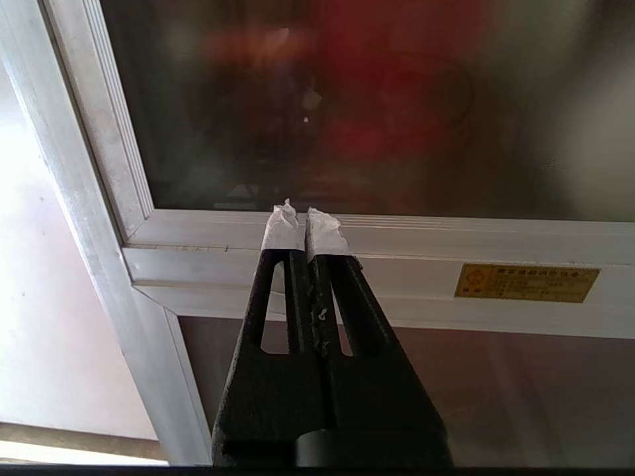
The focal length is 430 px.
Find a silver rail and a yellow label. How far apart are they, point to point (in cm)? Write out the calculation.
Silver rail: at (436, 231), depth ≈ 31.3 cm
Yellow label: at (526, 281), depth ≈ 31.6 cm
Offset across the image ≈ 7.8 cm
Depth offset = 31.6 - 31.3 = 0.3 cm
Total distance = sqrt(offset across the image^2 + depth offset^2) = sqrt(7.8^2 + 0.3^2) = 7.8 cm
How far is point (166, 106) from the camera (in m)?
0.288
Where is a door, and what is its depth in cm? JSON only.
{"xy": [371, 98], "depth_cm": 27.5}
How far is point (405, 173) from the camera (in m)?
0.302
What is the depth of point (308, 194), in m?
0.319
